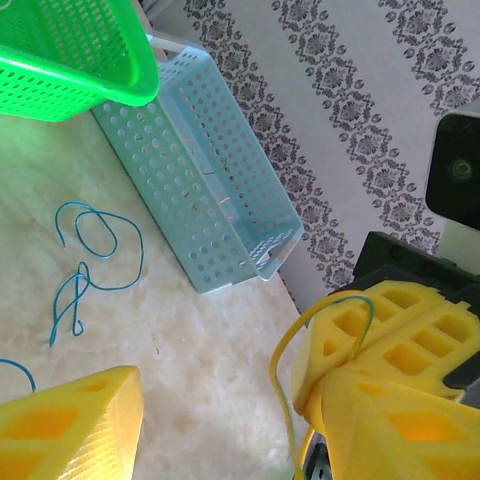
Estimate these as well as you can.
how much do i slide the jaws over and up or down so they're lined up on the green basket @ (46, 39)
7.3 in left / 3.3 in up
How far away from the viewer does the green basket @ (46, 39) sit?
15.3 in
How far ahead along the tool axis is the blue basket @ (212, 205) from the TCP?
11.8 in
Does the blue basket @ (212, 205) appear on the right-hand side relative to the gripper?
No
